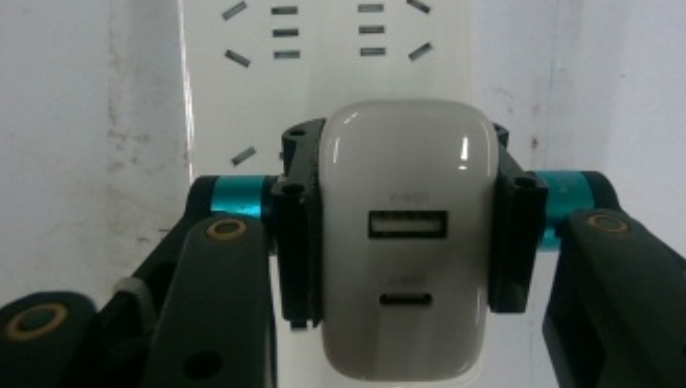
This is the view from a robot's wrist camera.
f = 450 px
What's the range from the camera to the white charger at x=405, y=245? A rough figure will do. 9 centimetres
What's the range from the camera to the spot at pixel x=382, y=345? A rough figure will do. 10 centimetres
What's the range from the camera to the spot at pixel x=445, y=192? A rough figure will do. 9 centimetres
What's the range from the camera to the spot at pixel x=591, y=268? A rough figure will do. 7 centimetres
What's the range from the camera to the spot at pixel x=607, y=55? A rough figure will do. 16 centimetres
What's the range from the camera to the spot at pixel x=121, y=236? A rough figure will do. 16 centimetres
